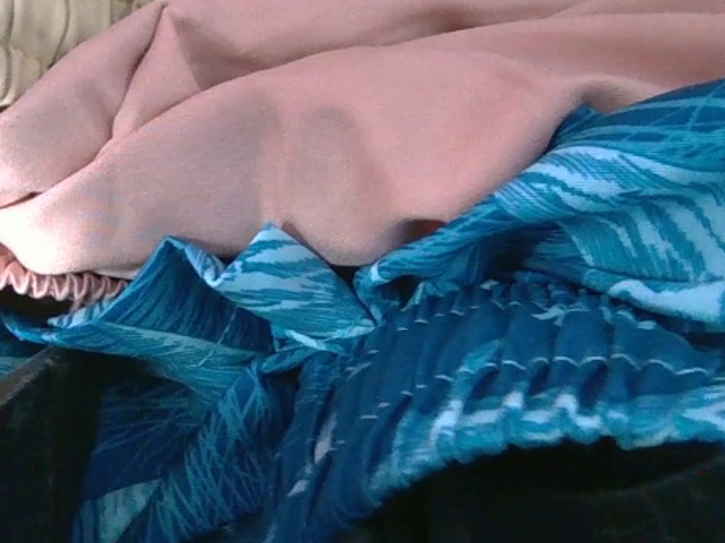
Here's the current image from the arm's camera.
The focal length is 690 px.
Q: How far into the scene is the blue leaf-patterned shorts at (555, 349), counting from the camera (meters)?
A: I'd estimate 0.081 m.
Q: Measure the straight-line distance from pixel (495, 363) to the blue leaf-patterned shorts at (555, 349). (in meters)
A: Roughly 0.007 m.
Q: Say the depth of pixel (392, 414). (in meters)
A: About 0.081 m from the camera.
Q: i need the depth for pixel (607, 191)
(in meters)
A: About 0.091 m from the camera.
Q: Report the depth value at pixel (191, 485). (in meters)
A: It's 0.105 m away.
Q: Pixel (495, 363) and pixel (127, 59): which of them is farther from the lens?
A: It's pixel (127, 59).
